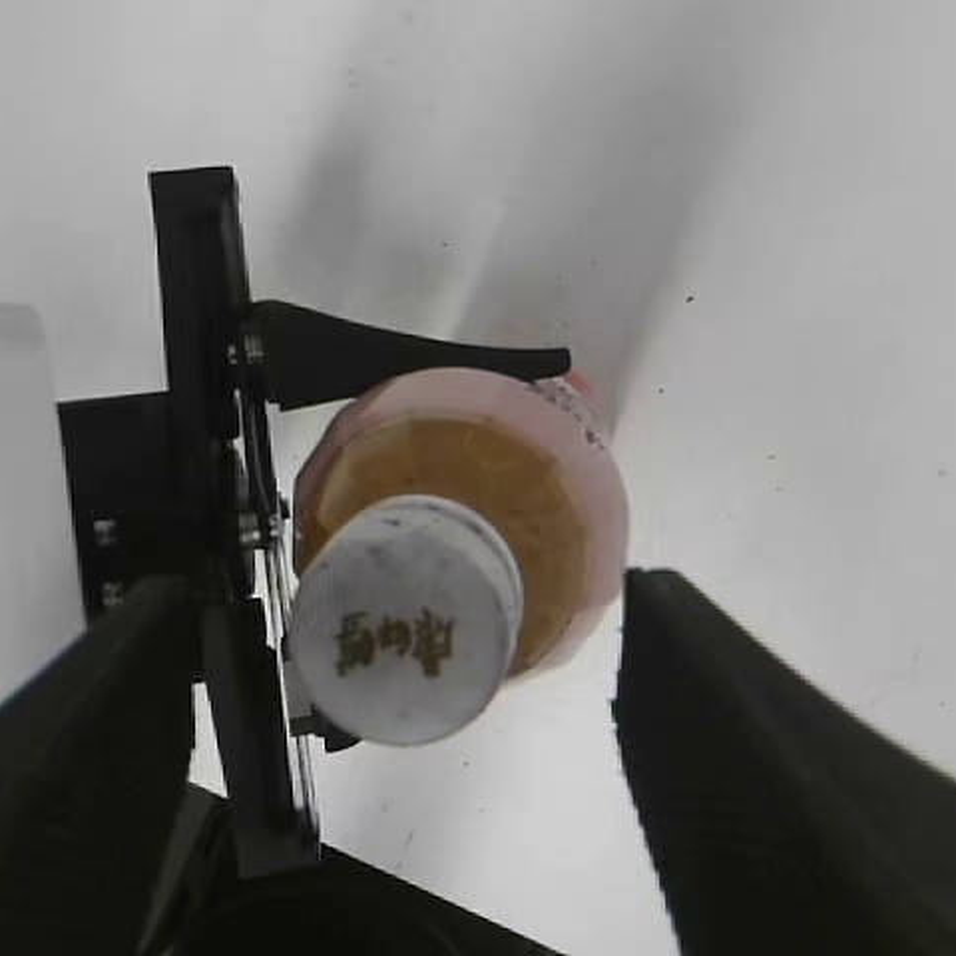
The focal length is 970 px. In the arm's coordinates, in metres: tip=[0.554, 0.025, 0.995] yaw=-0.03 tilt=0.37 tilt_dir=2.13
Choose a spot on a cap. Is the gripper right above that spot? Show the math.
Cap: at (403, 616)
Where the gripper would land: (407, 646)
Error right in the picture ≈ 0.004 m
Error up in the picture ≈ 0.010 m
Picture right, in the arm's axes = (cos(yaw), sin(yaw)) = (cos(-0.03), sin(-0.03)) = (1.000, -0.030)
Picture up, in the arm's axes = (-sin(yaw), cos(yaw)) = (0.030, 1.000)
Move = error right × picture right + error up × picture up = 0.004 × (1.000, -0.030) + 0.010 × (0.030, 1.000) = (0.004, 0.010) m
New position = tip + move = (0.554, 0.025) + (0.004, 0.010) = (0.558, 0.035) m
Distance to move = √(0.004² + 0.010²) = 0.011 m
Lined up (within 0.02 m)? 0.011 < 0.02, so yes
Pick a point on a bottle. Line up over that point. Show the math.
Bottle: at (542, 490)
Where the gripper would land: (407, 646)
Error right in the picture ≈ 0.015 m
Error up in the picture ≈ 0.017 m
Picture right, in the arm's axes = (cos(yaw), sin(yaw)) = (cos(-0.03), sin(-0.03)) = (1.000, -0.030)
Picture up, in the arm's axes = (-sin(yaw), cos(yaw)) = (0.030, 1.000)
Move = error right × picture right + error up × picture up = 0.015 × (1.000, -0.030) + 0.017 × (0.030, 1.000) = (0.016, 0.017) m
New position = tip + move = (0.554, 0.025) + (0.016, 0.017) = (0.570, 0.042) m
Distance to move = √(0.016² + 0.017²) = 0.023 m
Lined up already (within 0.02 m)? 0.023 ≥ 0.02, so no
